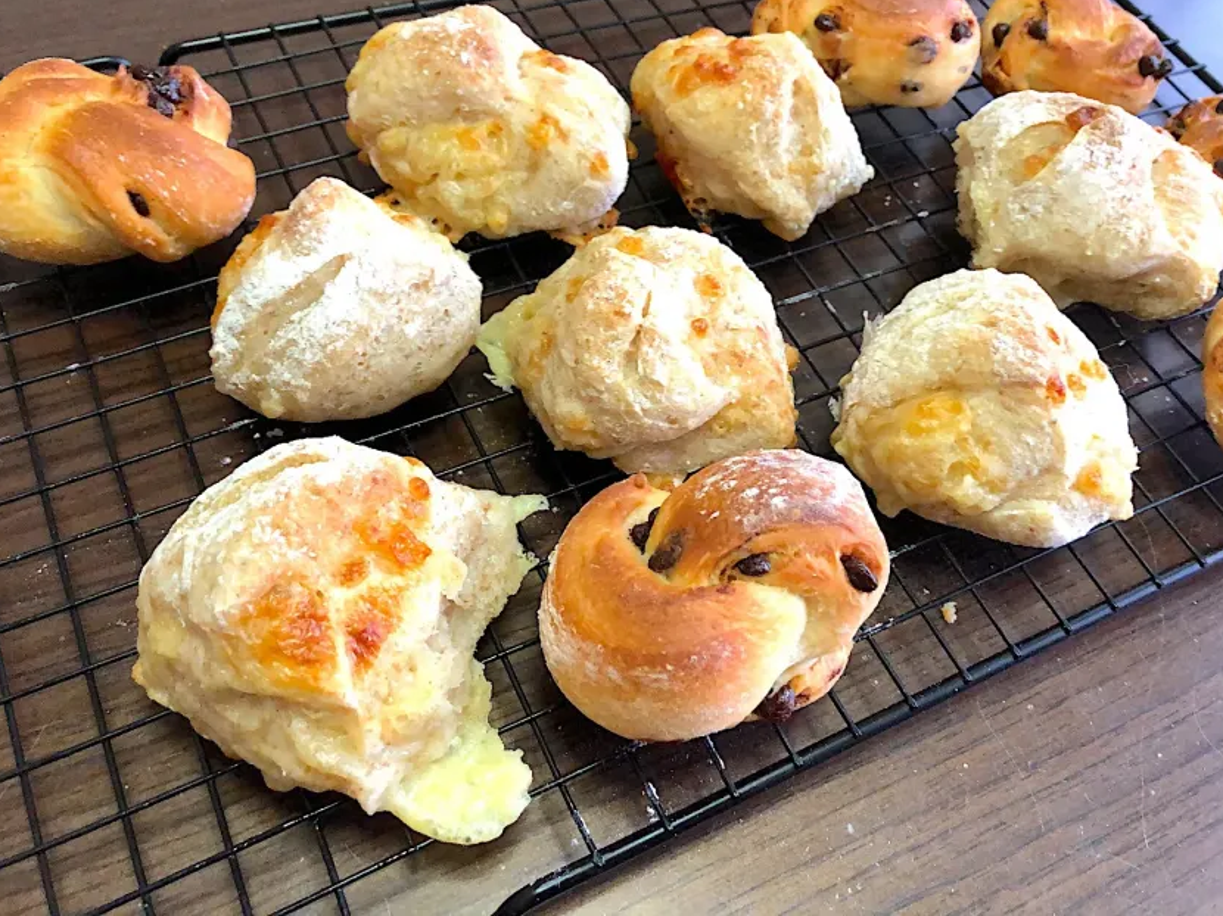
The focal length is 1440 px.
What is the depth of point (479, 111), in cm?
37.6
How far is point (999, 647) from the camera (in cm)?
33.5
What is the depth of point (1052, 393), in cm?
33.0
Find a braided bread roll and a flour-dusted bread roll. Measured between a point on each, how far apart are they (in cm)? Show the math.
Braided bread roll: pixel (712, 594), depth: about 29.4 cm
Flour-dusted bread roll: pixel (342, 632), depth: about 28.2 cm
Difference in the image plane: about 7.3 cm
Depth difference = 29.4 - 28.2 = 1.2 cm
Total distance = sqrt(difference in the image plane^2 + depth difference^2) = sqrt(7.3^2 + 1.2^2) = 7.4 cm
